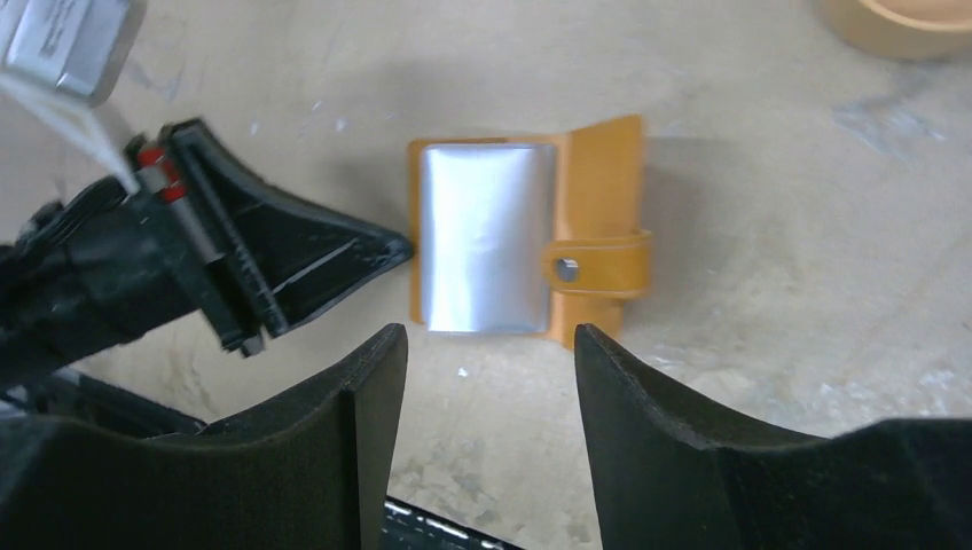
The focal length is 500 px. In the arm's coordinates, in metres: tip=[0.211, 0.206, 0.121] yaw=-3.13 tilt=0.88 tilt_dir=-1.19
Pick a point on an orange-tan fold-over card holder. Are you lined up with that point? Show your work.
Orange-tan fold-over card holder: at (585, 257)
Where the gripper would land if it went straight down: (572, 297)
Gap right in the picture ≈ 0.015 m
Gap up in the picture ≈ 0.021 m
Picture right, in the arm's axes = (cos(yaw), sin(yaw)) = (cos(-3.13), sin(-3.13)) = (-1.000, -0.012)
Picture up, in the arm's axes = (-sin(yaw), cos(yaw)) = (0.012, -1.000)
Move = gap right × picture right + gap up × picture up = 0.015 × (-1.000, -0.012) + 0.021 × (0.012, -1.000) = (-0.015, -0.021) m
Target = tip + move = (0.211, 0.206) + (-0.015, -0.021) = (0.196, 0.185) m
Length of the move = √((-0.015)² + (-0.021)²) = 0.026 m
Lined up (within 0.02 m)? 0.026 ≥ 0.02, so no
